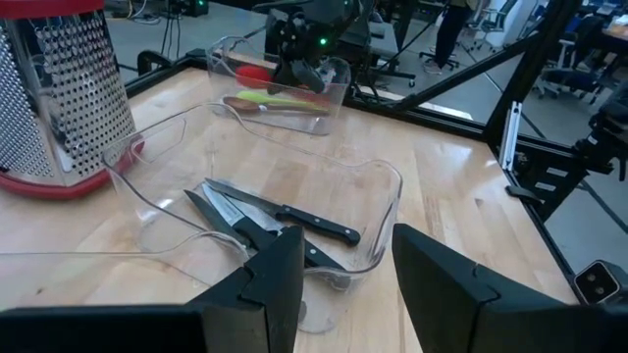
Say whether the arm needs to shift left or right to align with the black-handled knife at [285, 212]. left
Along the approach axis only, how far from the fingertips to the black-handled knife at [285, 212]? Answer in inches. 9.7
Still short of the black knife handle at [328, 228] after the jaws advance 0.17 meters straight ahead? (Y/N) Y
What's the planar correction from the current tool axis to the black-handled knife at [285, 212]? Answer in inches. left: 1.9, down: 4.3
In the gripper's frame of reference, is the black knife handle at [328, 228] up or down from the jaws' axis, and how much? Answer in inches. down: 4.9
